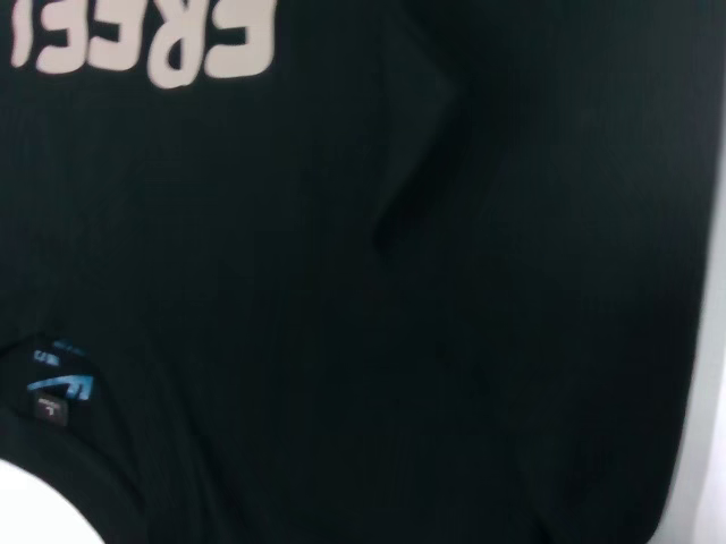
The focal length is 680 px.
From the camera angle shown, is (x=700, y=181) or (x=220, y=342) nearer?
(x=700, y=181)

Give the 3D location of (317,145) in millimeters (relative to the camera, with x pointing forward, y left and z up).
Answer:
(260, 20, 49)

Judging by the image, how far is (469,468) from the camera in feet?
0.714

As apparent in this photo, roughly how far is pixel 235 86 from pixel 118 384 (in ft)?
0.440

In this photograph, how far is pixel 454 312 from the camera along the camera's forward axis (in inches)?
8.87

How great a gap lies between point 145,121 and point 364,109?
0.114m

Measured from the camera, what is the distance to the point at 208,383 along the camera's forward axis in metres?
0.270

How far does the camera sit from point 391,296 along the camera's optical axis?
0.237 m

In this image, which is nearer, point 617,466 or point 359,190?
point 617,466

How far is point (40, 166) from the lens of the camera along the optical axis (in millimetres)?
342

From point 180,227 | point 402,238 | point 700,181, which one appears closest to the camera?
point 700,181

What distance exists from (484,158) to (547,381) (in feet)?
0.245

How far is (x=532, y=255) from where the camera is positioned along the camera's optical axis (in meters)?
0.216

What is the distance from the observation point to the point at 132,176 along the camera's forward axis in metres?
0.308

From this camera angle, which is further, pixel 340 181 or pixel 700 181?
pixel 340 181

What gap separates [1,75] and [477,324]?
30.0cm

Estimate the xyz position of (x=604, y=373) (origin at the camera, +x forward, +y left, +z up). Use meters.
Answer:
(0.204, -0.069, -0.029)

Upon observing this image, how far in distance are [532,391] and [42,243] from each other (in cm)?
24.4

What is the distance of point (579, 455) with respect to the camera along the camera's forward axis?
0.673ft

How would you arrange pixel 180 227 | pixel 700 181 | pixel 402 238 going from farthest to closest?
pixel 180 227
pixel 402 238
pixel 700 181

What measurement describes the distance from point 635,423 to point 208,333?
0.526 ft

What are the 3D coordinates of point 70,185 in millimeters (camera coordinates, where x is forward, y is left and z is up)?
(328, 141, 42)

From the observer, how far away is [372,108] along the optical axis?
251 mm
